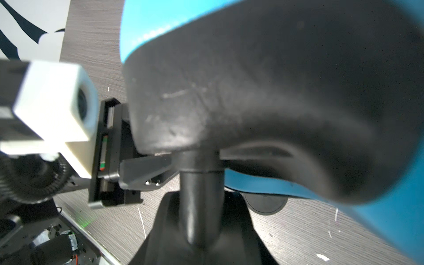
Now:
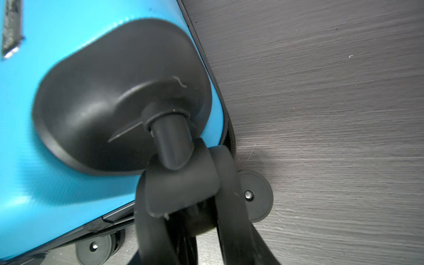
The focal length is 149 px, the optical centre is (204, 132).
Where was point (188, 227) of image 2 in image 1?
moved
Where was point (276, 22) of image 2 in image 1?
out of view
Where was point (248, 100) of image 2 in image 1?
out of view
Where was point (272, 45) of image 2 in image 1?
out of view
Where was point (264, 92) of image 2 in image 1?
out of view
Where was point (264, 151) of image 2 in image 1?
out of view
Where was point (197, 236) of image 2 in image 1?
moved
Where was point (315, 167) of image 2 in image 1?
out of view
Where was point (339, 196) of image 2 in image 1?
out of view
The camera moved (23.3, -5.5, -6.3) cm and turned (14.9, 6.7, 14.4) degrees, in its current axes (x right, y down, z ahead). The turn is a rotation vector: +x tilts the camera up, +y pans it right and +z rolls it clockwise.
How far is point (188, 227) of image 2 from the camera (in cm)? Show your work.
Match in image 1: it moved, so can't triangulate
Depth by eye ≈ 6.7 cm
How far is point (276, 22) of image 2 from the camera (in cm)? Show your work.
Match in image 1: out of view, so can't triangulate
Depth by eye ≈ 25.7 cm
